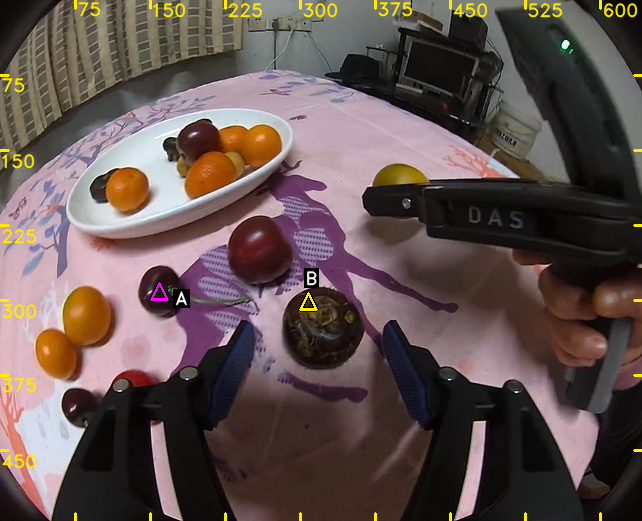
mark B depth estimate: 0.120 metres.
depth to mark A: 0.117 metres.
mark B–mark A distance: 0.084 metres.
